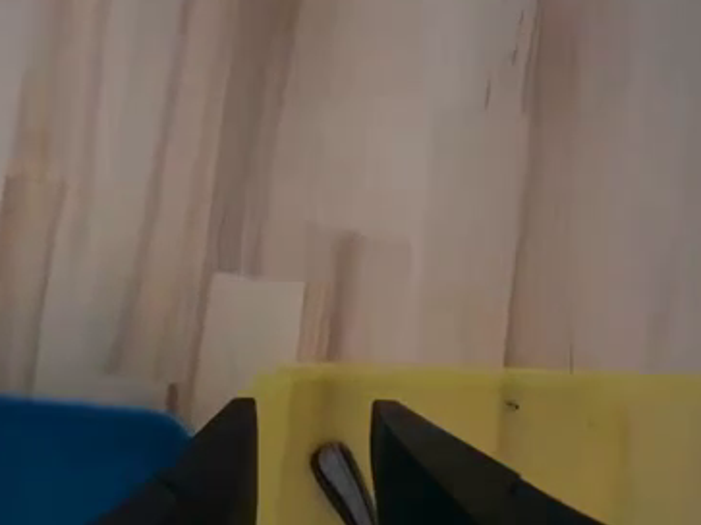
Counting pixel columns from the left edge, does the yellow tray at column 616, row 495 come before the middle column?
no
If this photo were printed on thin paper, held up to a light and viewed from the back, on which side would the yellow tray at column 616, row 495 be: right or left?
left
